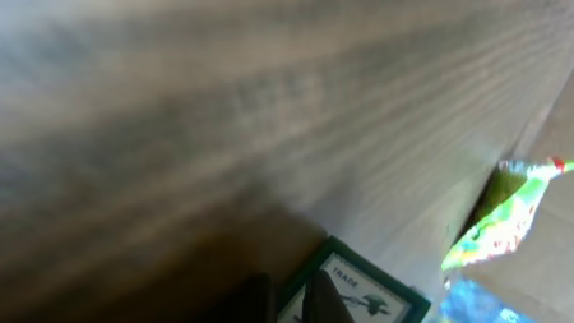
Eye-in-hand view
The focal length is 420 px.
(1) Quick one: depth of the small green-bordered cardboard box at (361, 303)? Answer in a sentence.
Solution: The estimated depth of the small green-bordered cardboard box at (361, 303) from the camera is 105 mm.
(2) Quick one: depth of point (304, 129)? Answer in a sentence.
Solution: The estimated depth of point (304, 129) from the camera is 80 mm.
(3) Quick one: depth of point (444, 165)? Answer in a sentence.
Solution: The estimated depth of point (444, 165) from the camera is 203 mm.
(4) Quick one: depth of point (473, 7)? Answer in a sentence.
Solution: The estimated depth of point (473, 7) from the camera is 127 mm.
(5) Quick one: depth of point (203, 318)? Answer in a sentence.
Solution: The estimated depth of point (203, 318) from the camera is 84 mm.
